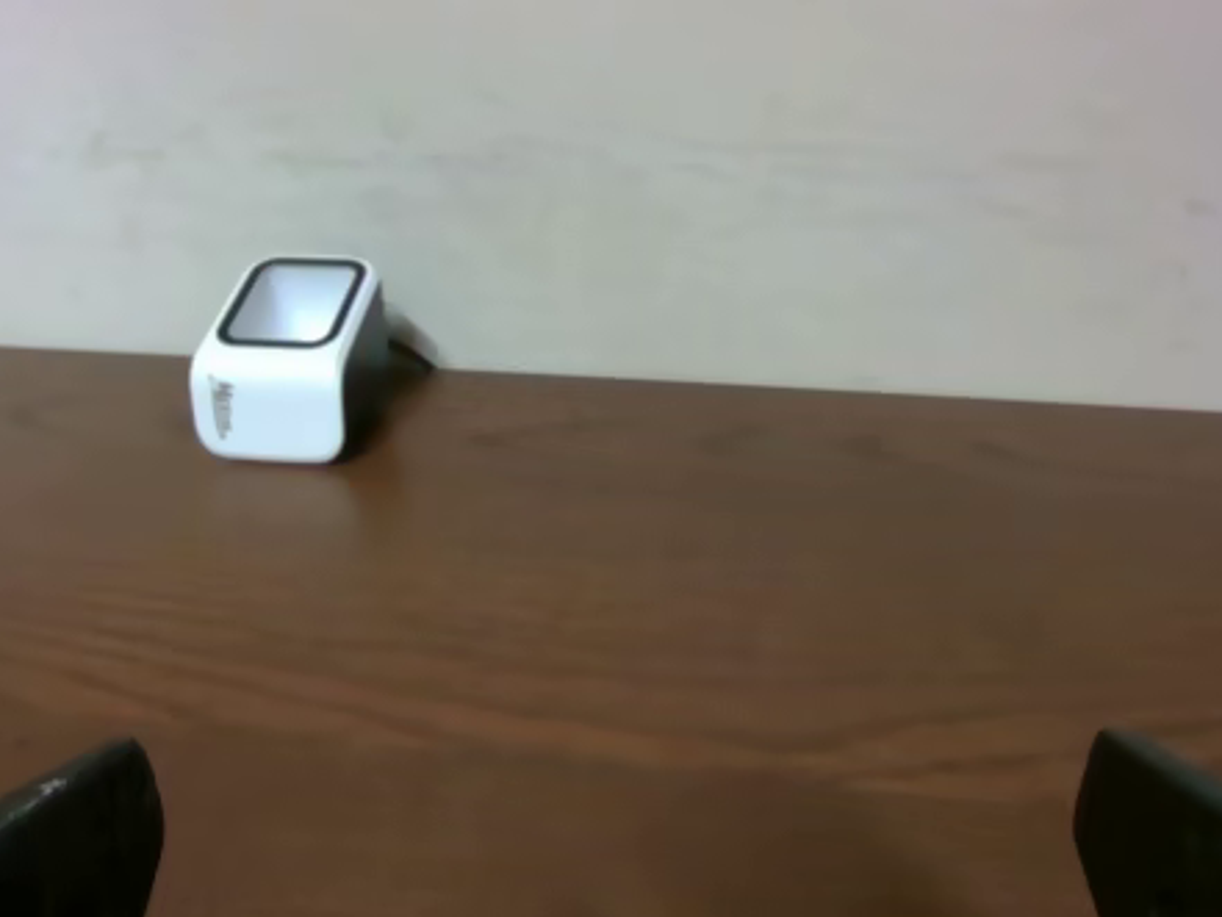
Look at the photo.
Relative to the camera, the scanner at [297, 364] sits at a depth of 47.3 cm.
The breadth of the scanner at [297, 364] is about 10.8 cm.
